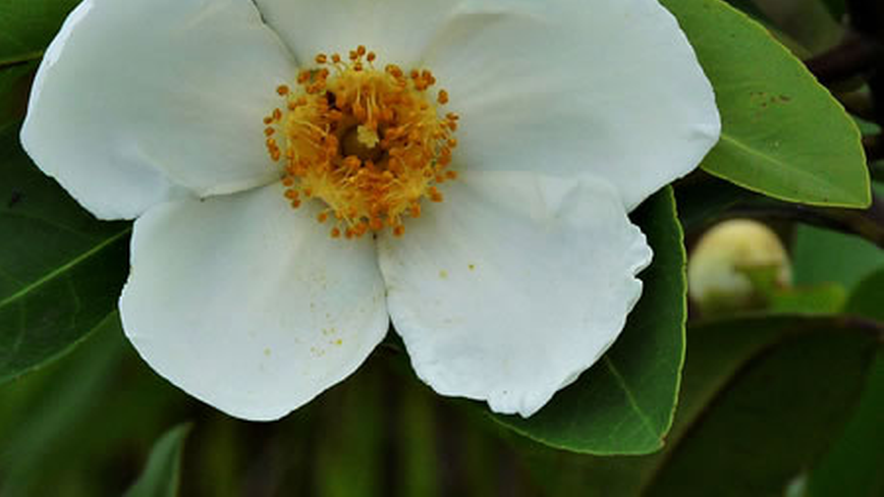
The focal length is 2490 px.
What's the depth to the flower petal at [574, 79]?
About 32.6 cm.
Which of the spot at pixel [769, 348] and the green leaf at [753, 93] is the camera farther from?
That would be the spot at pixel [769, 348].
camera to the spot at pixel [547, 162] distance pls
Roughly 33.2 cm.
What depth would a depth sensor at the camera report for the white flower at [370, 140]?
Depth: 35.1 cm.
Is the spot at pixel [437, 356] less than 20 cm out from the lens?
no
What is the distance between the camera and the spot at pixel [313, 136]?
Roughly 34.5 cm from the viewpoint.
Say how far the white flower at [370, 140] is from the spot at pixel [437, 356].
Close to 3.9 cm.
